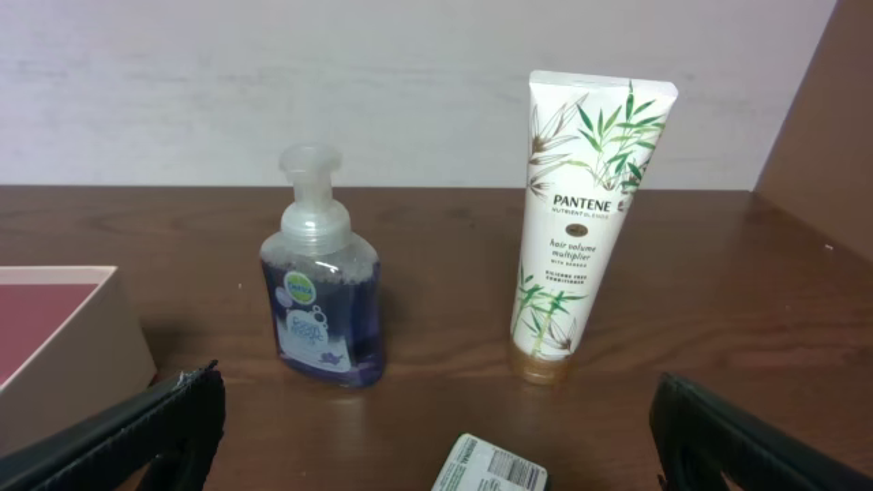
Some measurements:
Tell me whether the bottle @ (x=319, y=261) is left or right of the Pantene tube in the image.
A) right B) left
B
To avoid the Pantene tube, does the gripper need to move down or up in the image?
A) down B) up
A
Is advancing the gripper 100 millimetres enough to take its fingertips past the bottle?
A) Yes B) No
B
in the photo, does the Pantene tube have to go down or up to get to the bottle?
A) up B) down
B
